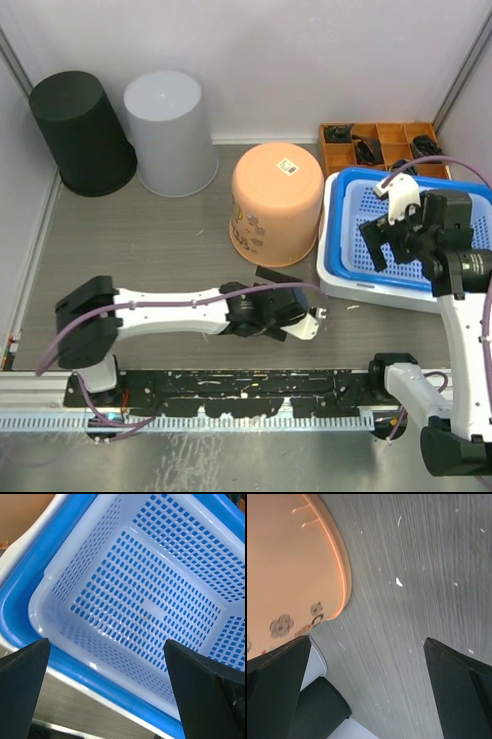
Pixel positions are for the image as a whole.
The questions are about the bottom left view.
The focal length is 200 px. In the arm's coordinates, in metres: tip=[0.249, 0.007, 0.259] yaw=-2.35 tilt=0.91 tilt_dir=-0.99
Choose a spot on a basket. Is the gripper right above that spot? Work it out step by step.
Basket: pixel (152, 605)
Going straight down, the gripper lands at: (81, 631)
Gap right in the picture ≈ 0.136 m
Gap up in the picture ≈ 0.043 m
Picture right, in the arm's axes = (cos(yaw), sin(yaw)) = (cos(-2.35), sin(-2.35)) = (-0.703, -0.711)
Picture up, in the arm's axes = (-sin(yaw), cos(yaw)) = (0.711, -0.703)
Move = gap right × picture right + gap up × picture up = 0.136 × (-0.703, -0.711) + 0.043 × (0.711, -0.703) = (-0.065, -0.127) m
Target = tip + move = (0.249, 0.007) + (-0.065, -0.127) = (0.184, -0.120) m
Distance to move = √((-0.065)² + (-0.127)²) = 0.143 m
Lined up (within 0.02 m)? 0.143 ≥ 0.02, so no
